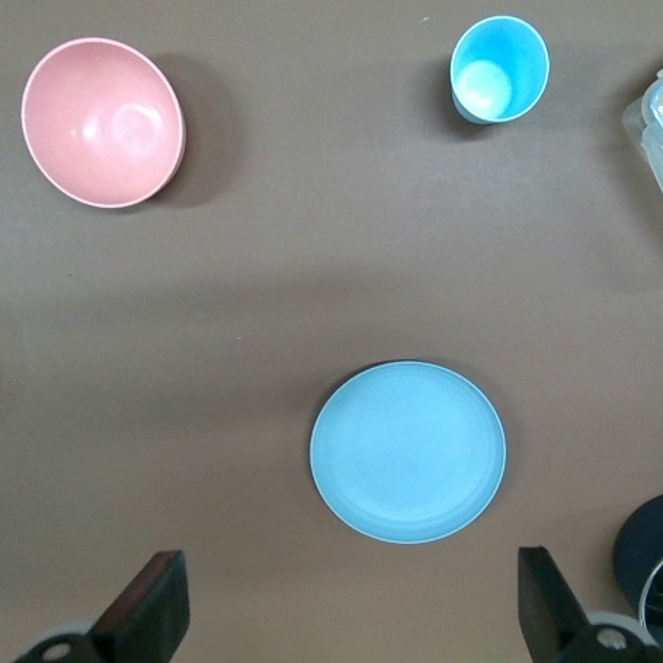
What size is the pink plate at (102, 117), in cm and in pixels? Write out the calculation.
Actual size ≈ 13.7 cm
Edges: (47, 177), (156, 68)
Apparent size = √((156 - 47)² + (177 - 68)²) = 154 px
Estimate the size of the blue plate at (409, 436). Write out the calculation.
Actual size ≈ 19.8 cm
Edges: (323, 410), (494, 495)
Apparent size = √((494 - 323)² + (495 - 410)²) = 191 px
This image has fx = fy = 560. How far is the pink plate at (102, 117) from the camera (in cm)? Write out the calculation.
Depth = focal length · actual size / apparent size = 560 · 13.7 / 154 = 49.8 cm
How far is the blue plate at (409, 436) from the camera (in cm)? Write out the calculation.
Depth = focal length · actual size / apparent size = 560 · 19.8 / 191 = 58.1 cm
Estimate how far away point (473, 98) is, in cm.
50.5
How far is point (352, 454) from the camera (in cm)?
58.5
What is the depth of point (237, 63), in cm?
50.6
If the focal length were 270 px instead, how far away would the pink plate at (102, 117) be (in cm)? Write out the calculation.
Depth = focal length · actual size / apparent size = 270 · 13.7 / 154 = 24.0 cm
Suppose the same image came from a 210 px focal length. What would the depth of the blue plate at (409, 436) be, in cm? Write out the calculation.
Depth = focal length · actual size / apparent size = 210 · 19.8 / 191 = 21.8 cm
